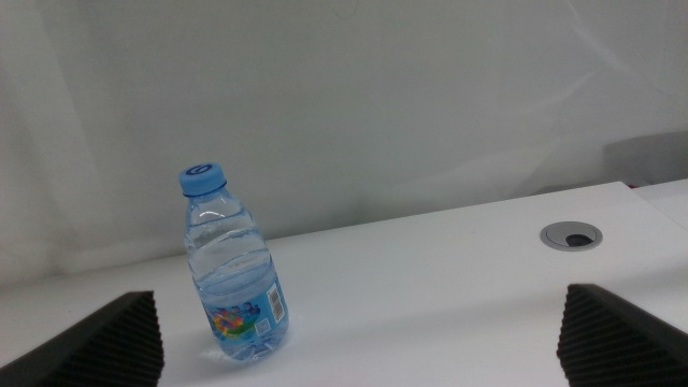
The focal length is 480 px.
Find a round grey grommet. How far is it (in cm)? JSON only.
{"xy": [564, 235], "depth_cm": 49.2}
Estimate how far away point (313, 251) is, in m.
0.56
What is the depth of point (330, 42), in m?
0.52
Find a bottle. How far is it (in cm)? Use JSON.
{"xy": [230, 258], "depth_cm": 36.9}
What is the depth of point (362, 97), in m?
0.55
